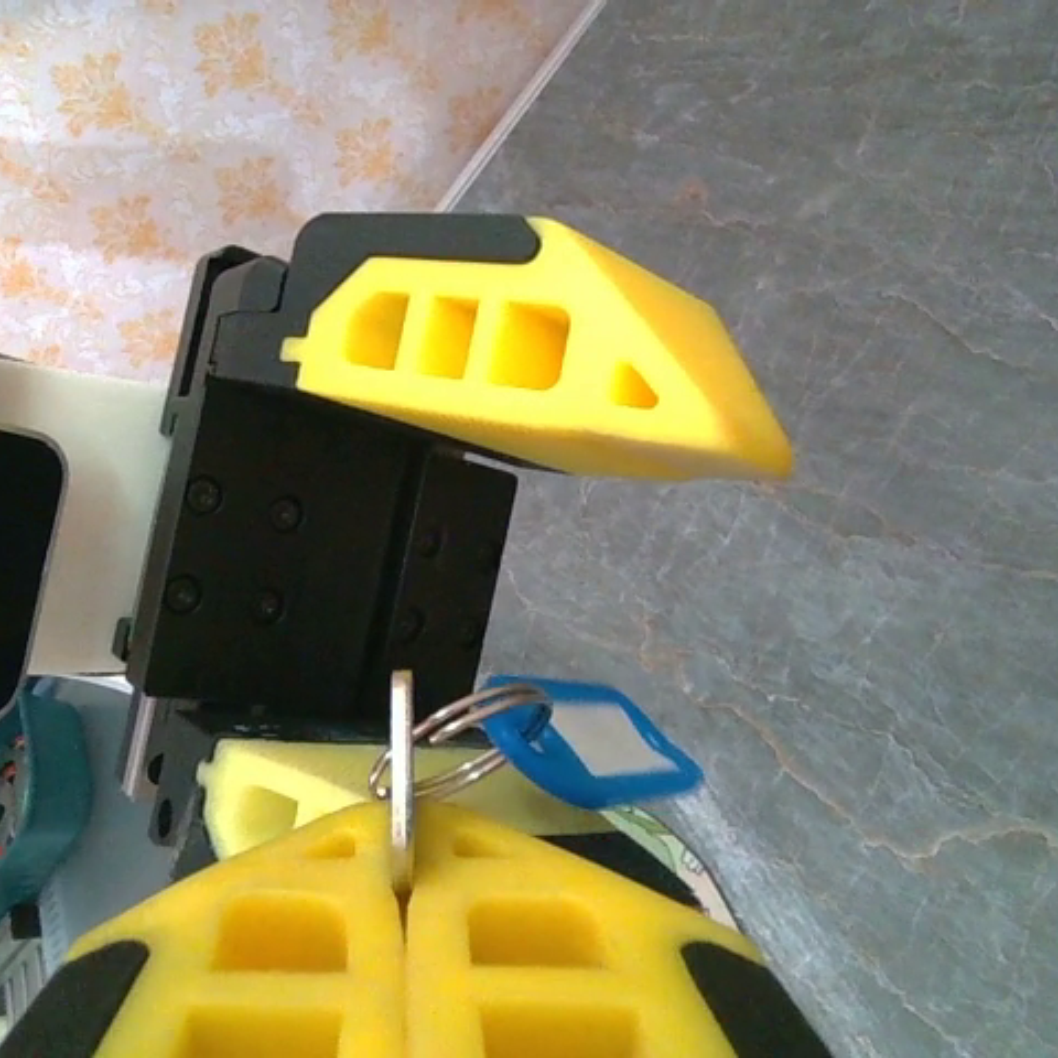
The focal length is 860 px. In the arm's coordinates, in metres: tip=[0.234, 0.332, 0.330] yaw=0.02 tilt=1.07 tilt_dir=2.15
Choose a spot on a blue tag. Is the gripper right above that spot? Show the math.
Blue tag: at (596, 754)
Where the gripper would land: (1031, 861)
Gap right in the image: about 0.002 m
Gap up in the image: about 0.013 m
Image right, in the arm's axes = (cos(yaw), sin(yaw)) = (cos(0.02), sin(0.02)) = (1.000, 0.020)
Image up, in the arm's axes = (-sin(yaw), cos(yaw)) = (-0.020, 1.000)
Move = gap right * image right + gap up * image up = 0.002 * (1.000, 0.020) + 0.013 * (-0.020, 1.000) = (0.002, 0.013) m
New position = tip + move = (0.234, 0.332) + (0.002, 0.013) = (0.236, 0.345) m
Length of the move = sqrt(0.002^2 + 0.013^2) = 0.013 m
Lined up (within 0.02 m)? 0.013 < 0.02, so yes
